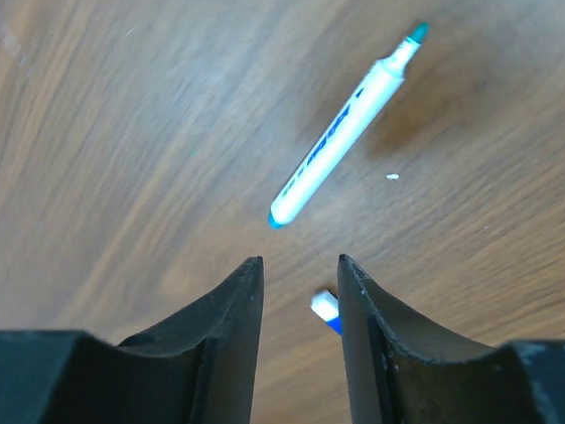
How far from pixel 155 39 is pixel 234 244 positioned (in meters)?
0.110

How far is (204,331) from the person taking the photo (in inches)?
3.17

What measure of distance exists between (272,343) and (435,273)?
0.405 feet

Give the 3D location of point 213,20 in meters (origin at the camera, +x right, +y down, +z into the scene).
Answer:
(-0.028, -0.078, 0.163)

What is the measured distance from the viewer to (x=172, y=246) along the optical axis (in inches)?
9.47

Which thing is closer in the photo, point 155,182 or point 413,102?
point 413,102

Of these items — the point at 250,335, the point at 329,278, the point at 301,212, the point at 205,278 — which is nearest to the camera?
the point at 250,335

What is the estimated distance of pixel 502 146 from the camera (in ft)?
0.524

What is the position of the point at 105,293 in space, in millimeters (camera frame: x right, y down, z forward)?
(-125, 58, 284)

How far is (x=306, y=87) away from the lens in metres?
0.168

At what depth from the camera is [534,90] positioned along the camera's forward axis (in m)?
0.145

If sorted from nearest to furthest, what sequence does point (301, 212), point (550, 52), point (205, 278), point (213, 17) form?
point (550, 52), point (213, 17), point (301, 212), point (205, 278)

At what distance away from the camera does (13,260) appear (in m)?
0.289

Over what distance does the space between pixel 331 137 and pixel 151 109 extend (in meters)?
0.088

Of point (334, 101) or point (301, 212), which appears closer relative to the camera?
point (334, 101)

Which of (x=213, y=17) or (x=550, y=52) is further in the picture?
(x=213, y=17)

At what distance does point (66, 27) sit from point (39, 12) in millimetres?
13

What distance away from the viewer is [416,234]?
19.3 centimetres

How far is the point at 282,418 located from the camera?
0.319 m

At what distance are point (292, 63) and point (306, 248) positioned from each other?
96 millimetres

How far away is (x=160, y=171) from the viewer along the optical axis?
21.2cm

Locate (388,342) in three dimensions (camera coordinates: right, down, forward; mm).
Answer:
(19, 24, 71)

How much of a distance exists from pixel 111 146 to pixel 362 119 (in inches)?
5.17
